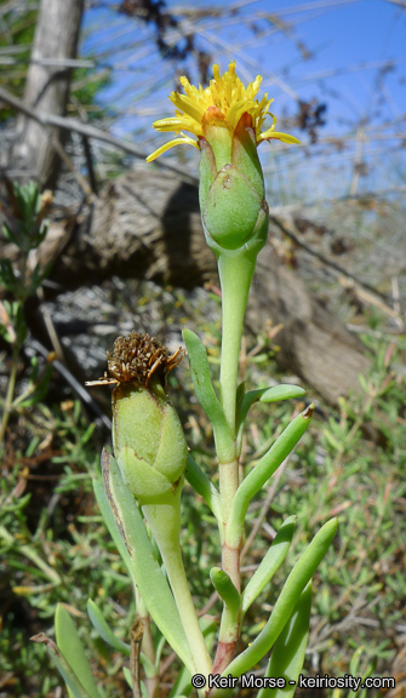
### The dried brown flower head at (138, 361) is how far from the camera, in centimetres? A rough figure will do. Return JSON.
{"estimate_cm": 8}

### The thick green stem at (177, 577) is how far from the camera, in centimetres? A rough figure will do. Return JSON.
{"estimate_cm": 9}

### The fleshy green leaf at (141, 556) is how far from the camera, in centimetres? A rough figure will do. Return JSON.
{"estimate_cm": 9}

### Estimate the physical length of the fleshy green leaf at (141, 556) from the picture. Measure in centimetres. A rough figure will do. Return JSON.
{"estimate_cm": 3}

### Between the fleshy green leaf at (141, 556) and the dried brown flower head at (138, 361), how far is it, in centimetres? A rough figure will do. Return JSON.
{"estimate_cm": 2}

